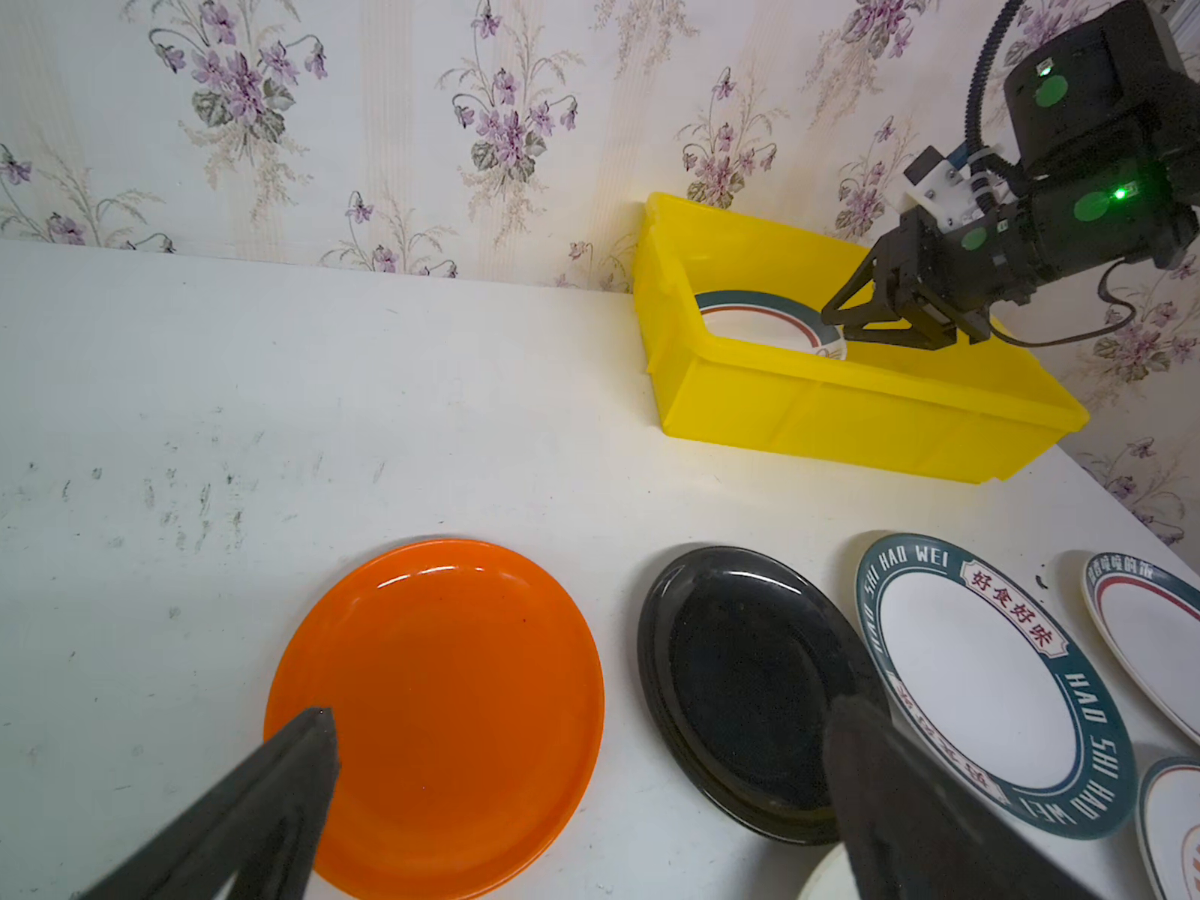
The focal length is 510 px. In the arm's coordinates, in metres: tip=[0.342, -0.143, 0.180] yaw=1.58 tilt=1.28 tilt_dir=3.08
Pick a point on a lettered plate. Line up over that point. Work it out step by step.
Lettered plate: pixel (997, 688)
Where the gripper would land: (493, 881)
Error right in the image ≈ 0.320 m
Error up in the image ≈ 0.098 m
Image right, in the arm's axes = (cos(yaw), sin(yaw)) = (cos(1.58), sin(1.58)) = (-0.009, 1.000)
Image up, in the arm's axes = (-sin(yaw), cos(yaw)) = (-1.000, -0.009)
Move = error right × image right + error up × image up = 0.320 × (-0.009, 1.000) + 0.098 × (-1.000, -0.009) = (-0.101, 0.319) m
Goal = tip + move = (0.342, -0.143) + (-0.101, 0.319) = (0.241, 0.176) m
Length of the move = √((-0.101)² + 0.319²) = 0.335 m
Lined up already (within 0.02 m)? 0.335 ≥ 0.02, so no
